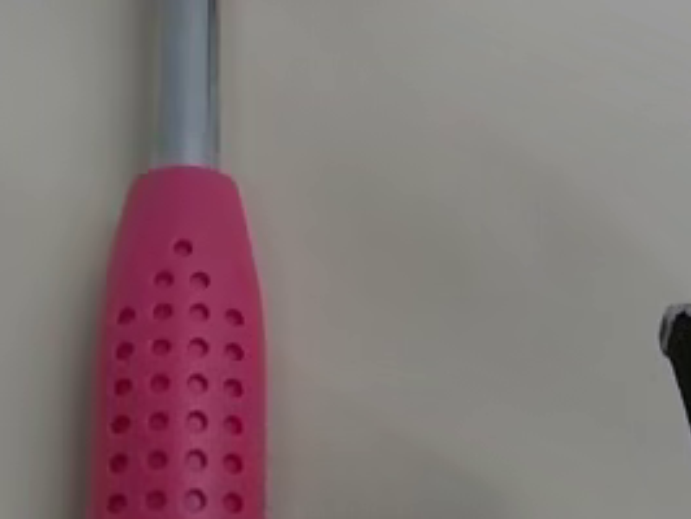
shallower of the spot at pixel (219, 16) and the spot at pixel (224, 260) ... The spot at pixel (224, 260).
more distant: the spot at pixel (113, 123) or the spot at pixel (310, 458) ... The spot at pixel (113, 123).
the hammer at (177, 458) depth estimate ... 4.8 inches.
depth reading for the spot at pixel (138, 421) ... 4.9 inches.
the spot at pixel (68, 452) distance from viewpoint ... 5.3 inches.
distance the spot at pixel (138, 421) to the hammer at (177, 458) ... 0.3 inches.
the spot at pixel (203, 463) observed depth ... 4.9 inches.
